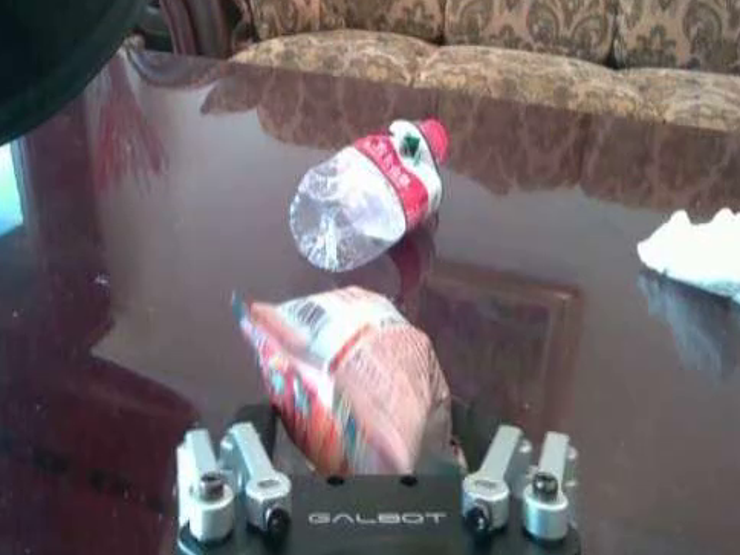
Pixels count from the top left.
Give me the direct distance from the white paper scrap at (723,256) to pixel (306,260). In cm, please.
About 32.9 cm.
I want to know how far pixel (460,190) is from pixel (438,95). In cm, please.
About 34.5 cm.
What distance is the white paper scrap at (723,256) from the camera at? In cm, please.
About 41.0 cm.
